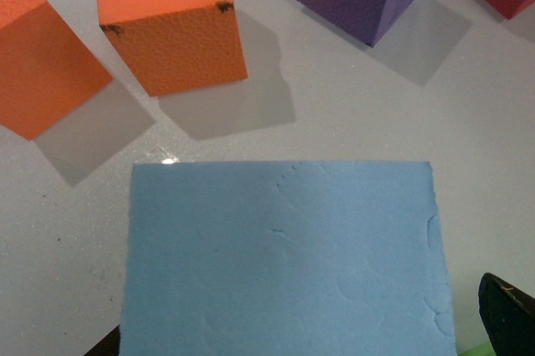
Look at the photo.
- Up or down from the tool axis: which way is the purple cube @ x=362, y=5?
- Up
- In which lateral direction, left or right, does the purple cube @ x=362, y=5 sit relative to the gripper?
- Right
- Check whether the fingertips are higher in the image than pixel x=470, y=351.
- Yes
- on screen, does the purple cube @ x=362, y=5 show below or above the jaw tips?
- Above
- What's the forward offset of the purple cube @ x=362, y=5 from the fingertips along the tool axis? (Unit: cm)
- 15.0 cm
